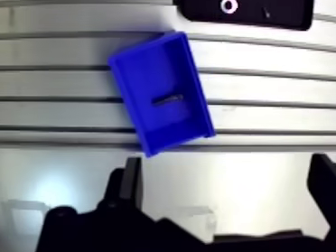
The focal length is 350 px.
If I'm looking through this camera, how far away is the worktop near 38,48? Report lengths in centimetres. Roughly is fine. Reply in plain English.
From the viewpoint of this photo, the worktop near 38,48 is 48cm away.
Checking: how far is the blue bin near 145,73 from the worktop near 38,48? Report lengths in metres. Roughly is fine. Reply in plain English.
Taking depth into account, the blue bin near 145,73 and the worktop near 38,48 are 0.17m apart.
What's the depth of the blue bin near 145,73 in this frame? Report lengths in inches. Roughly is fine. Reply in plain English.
Seen from the camera, the blue bin near 145,73 lies at a depth of 20in.
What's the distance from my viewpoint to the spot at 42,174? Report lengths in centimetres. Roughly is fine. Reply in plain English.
The distance from the camera to the spot at 42,174 is 55cm.
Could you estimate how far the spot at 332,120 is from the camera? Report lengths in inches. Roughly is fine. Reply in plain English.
Relative to the camera, the spot at 332,120 sits at a depth of 22in.
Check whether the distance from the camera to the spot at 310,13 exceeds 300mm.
Yes
